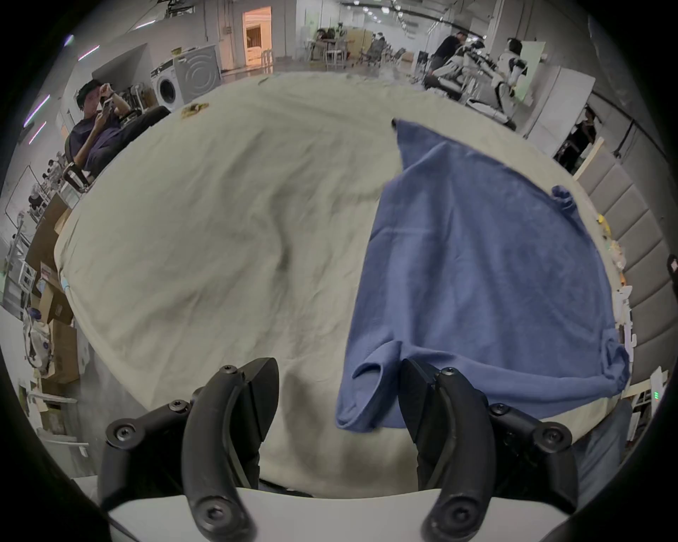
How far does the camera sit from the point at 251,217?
0.17 m

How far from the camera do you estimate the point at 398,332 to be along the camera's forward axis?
126 mm

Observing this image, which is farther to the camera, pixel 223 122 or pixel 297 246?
pixel 223 122

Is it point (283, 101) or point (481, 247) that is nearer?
point (481, 247)

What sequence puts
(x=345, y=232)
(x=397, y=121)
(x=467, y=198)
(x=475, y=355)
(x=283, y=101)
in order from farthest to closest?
(x=283, y=101), (x=397, y=121), (x=467, y=198), (x=345, y=232), (x=475, y=355)

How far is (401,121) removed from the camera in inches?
10.24

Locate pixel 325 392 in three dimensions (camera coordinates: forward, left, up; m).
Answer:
(0.116, 0.009, -0.079)

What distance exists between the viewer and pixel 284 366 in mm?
120

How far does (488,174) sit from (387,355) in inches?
13.26

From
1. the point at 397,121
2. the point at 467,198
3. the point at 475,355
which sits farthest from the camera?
the point at 397,121

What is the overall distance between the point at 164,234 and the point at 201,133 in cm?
26.9

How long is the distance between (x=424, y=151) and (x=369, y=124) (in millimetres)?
120

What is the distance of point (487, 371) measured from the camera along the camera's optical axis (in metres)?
0.12

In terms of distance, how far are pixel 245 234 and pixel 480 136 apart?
591 mm

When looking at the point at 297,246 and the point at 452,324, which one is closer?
the point at 452,324

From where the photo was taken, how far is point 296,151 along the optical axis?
0.23 m

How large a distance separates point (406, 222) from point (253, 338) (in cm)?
15.7

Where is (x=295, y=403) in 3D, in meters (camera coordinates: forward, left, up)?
(0.111, 0.029, -0.086)

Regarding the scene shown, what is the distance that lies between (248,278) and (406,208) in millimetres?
154

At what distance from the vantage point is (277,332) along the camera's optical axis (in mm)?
129

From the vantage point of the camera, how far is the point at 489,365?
0.12m

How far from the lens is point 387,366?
0.360 ft

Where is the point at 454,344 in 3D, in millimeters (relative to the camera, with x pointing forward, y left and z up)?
(126, -85, -54)
